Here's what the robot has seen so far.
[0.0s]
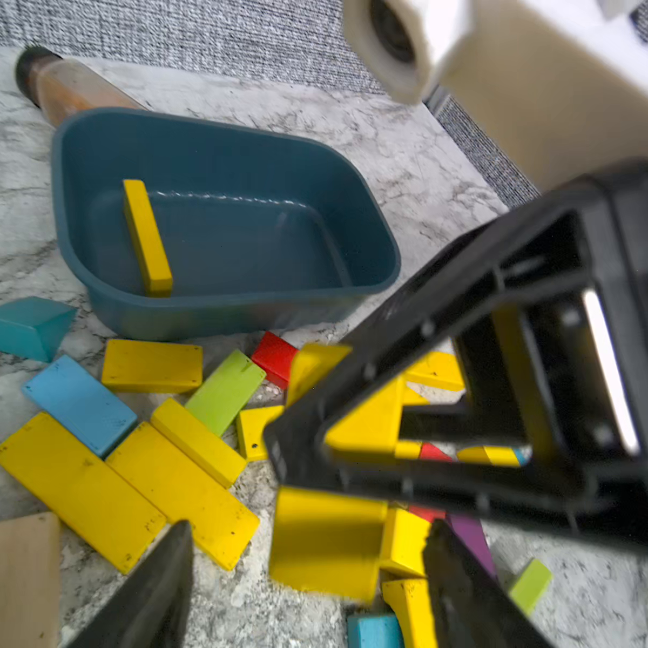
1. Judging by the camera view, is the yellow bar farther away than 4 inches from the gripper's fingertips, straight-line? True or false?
True.
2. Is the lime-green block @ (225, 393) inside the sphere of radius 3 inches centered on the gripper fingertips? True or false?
False.
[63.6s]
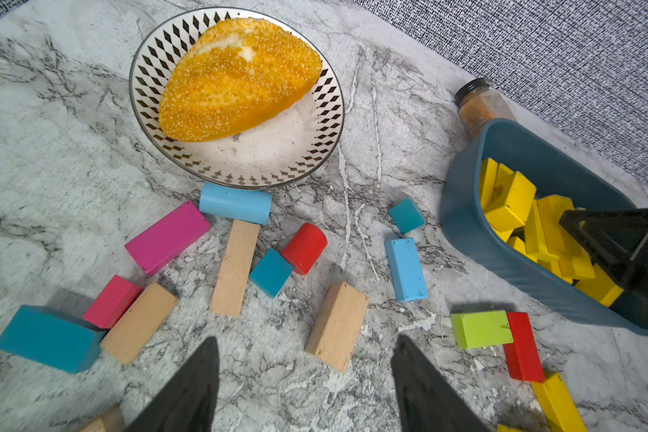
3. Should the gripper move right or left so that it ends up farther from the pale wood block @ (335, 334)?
left
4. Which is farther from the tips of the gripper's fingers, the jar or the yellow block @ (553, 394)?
jar
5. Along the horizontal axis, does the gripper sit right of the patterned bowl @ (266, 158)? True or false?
True.
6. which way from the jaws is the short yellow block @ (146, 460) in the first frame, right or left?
left
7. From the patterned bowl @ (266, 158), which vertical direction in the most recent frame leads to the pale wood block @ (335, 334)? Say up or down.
down
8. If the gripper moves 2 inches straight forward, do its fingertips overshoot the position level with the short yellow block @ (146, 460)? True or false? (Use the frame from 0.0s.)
False.
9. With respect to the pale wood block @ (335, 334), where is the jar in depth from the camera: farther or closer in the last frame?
farther
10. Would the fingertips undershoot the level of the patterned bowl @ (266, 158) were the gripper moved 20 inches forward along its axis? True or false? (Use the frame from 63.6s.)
False.
